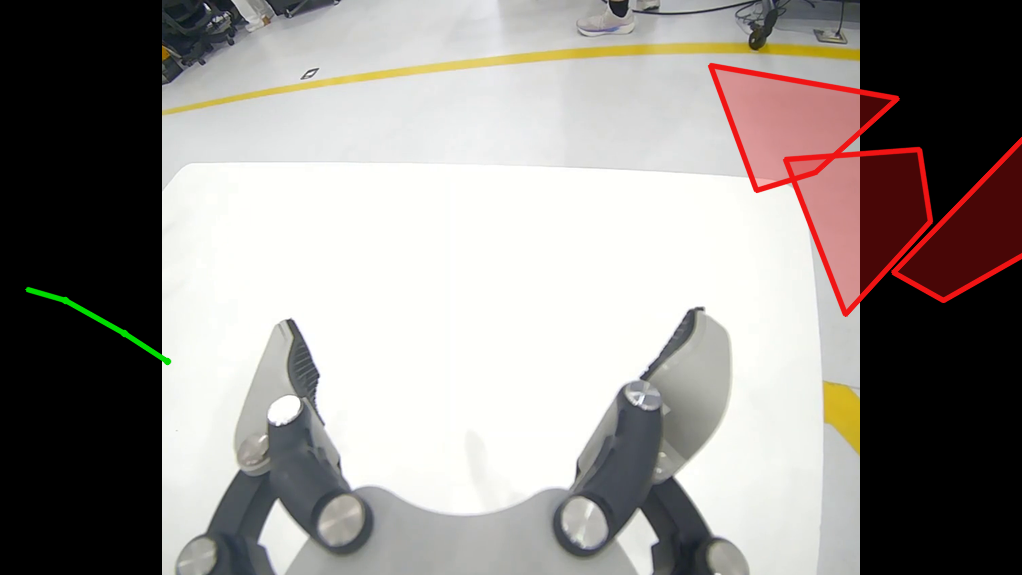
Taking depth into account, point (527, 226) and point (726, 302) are 7.8 in apart.
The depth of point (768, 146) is 44.5 in.
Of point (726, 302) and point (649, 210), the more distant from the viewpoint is point (649, 210).
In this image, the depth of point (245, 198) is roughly 18.7 in.
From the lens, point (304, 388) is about 3.4 in away.
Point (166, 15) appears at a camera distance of 87.7 in.
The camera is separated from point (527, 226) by 14.0 in.
